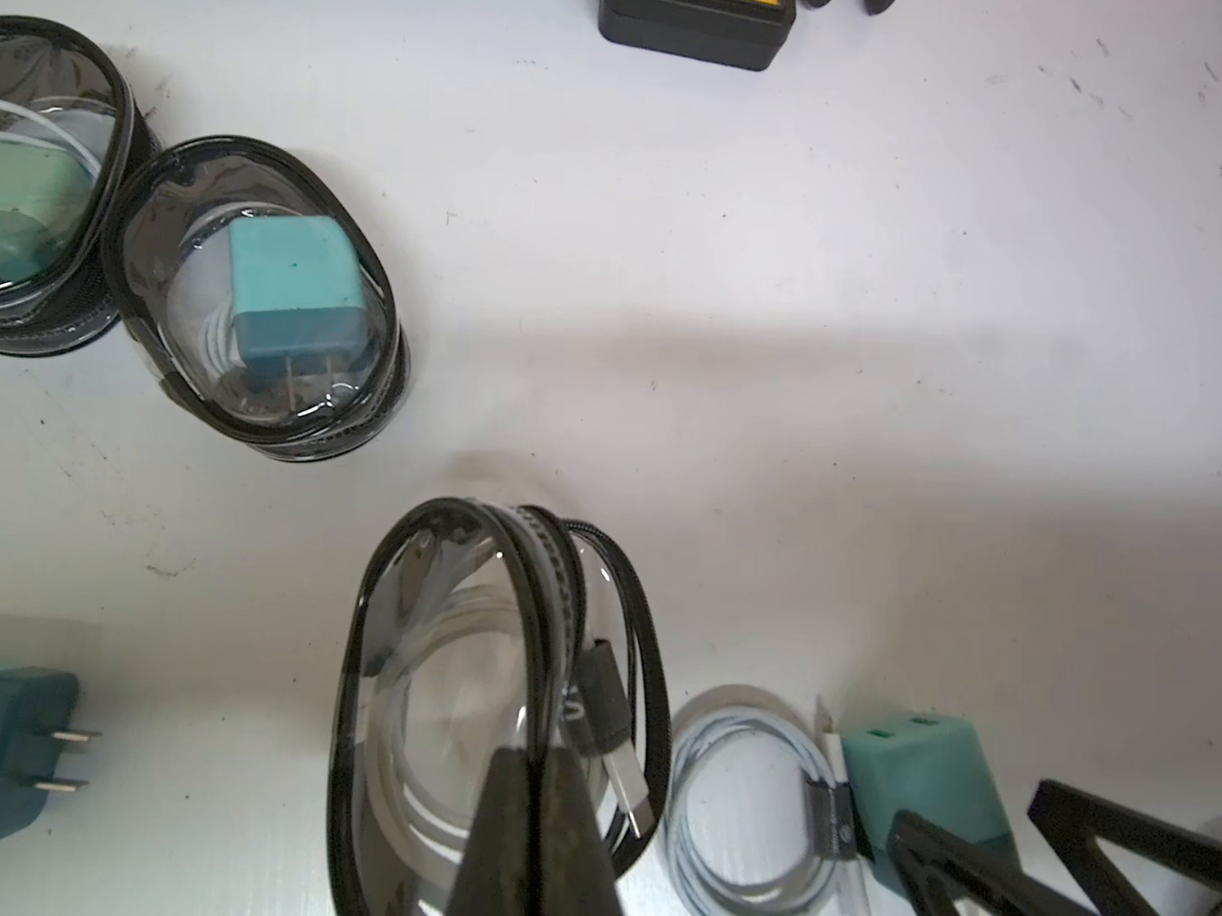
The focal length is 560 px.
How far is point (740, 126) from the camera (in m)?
0.266
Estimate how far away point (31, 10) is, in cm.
23.0
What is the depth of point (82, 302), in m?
0.190
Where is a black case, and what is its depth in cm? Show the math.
Location: (669, 18)
Opposite edges: (599, 12), (794, 15)
Apparent size = √((794 - 599)² + (15 - 12)²) = 195 px
True size ≈ 8.8 cm
Distance from the camera = focal length · true size / apparent size = 560 · 8.8 / 195 = 25.3 cm
